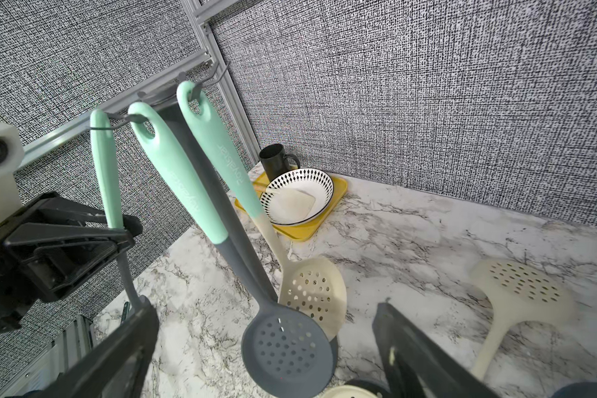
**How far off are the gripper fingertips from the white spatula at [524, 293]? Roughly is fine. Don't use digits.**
forty-one centimetres

